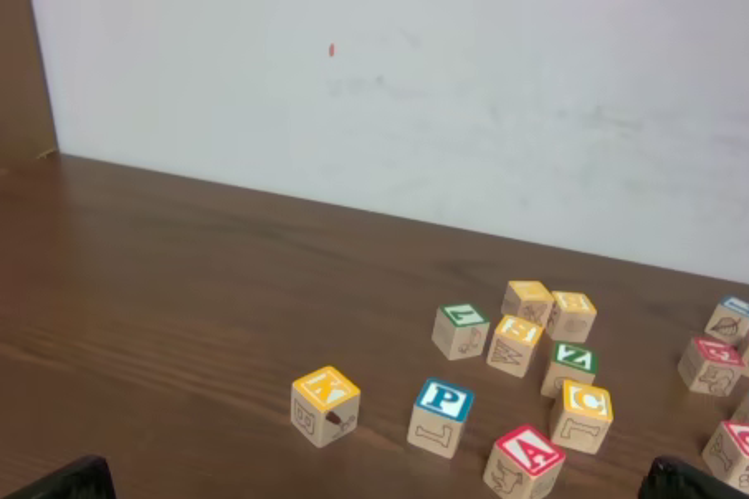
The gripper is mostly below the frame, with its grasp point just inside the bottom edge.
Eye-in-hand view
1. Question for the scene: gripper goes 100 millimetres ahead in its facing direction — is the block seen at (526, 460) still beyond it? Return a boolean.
true
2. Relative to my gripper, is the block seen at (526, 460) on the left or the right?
right
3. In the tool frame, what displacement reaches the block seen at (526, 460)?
right 82 millimetres; down 133 millimetres; forward 150 millimetres
